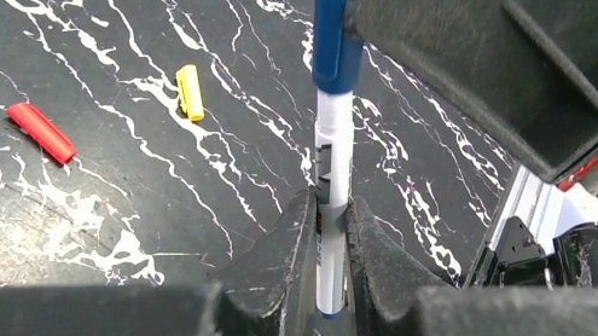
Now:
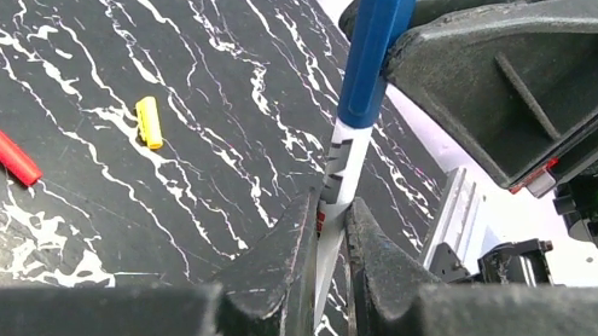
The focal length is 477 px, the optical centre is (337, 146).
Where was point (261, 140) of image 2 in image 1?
[312, 108]
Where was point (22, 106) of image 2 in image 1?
[57, 80]
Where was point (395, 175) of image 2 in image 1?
[461, 143]
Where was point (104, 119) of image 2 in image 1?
[143, 90]
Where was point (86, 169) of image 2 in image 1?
[124, 145]
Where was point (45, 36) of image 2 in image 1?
[80, 4]
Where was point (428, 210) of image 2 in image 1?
[498, 181]
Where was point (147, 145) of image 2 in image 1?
[189, 117]
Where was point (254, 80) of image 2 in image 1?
[305, 42]
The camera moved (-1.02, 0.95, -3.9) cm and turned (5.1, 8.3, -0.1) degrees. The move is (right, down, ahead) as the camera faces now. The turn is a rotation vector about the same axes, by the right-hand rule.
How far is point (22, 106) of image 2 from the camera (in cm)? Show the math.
Same point in image 1: (57, 80)
Lens distortion: small
With the camera's turn undone = (57, 80) rotated by (-5.1, -8.3, 0.1) degrees = (-42, 118)
Parallax in x = -42 − 22 = -64 px
Pixels from centre = -42 − 337 = -379 px
Depth = (focal length × move right − pixels from centre × move ahead) / parallax = (477 × (-1.02) − (-379) × (-3.9)) / (-64) = (-486.54 − 1478.1) / (-64) = -1964.64 / (-64) = 30.7 cm
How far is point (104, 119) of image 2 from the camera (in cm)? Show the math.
Same point in image 1: (143, 90)
Lens distortion: small
With the camera's turn undone = (143, 90) rotated by (-5.1, -8.3, 0.1) degrees = (59, 130)
Parallax in x = 59 − 104 = -45 px
Pixels from centre = 59 − 337 = -278 px
Depth = (focal length × move right − pixels from centre × move ahead) / parallax = (477 × (-1.02) − (-278) × (-3.9)) / (-45) = (-486.54 − 1084.2) / (-45) = -1570.74 / (-45) = 34.9 cm
